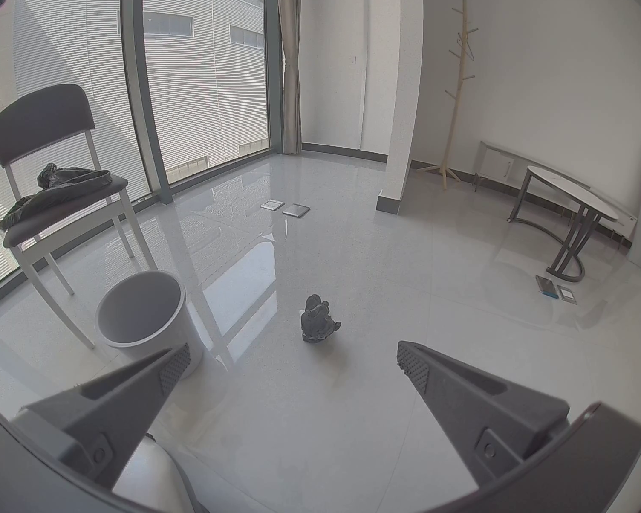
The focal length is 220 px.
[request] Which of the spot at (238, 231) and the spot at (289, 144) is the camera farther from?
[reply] the spot at (289, 144)
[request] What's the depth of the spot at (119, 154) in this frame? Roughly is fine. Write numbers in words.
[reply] ninety-two centimetres
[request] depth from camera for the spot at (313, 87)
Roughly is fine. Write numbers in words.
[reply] two hundred centimetres
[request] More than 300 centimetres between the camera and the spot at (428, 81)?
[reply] no
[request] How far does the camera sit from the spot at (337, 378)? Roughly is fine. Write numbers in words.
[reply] fifty-five centimetres
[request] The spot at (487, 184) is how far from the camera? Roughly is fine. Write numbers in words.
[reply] one hundred seventy-eight centimetres
